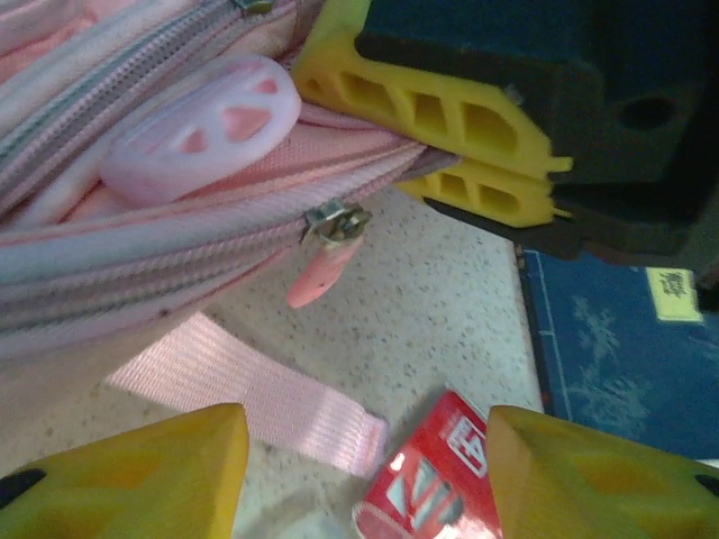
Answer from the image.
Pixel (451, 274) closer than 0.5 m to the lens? Yes
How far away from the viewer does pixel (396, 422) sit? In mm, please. 203 mm
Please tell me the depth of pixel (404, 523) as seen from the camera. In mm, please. 180 mm
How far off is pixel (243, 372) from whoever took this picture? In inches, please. 7.4 in
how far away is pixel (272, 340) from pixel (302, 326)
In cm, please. 1.6 cm
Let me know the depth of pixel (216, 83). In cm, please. 7.5 cm
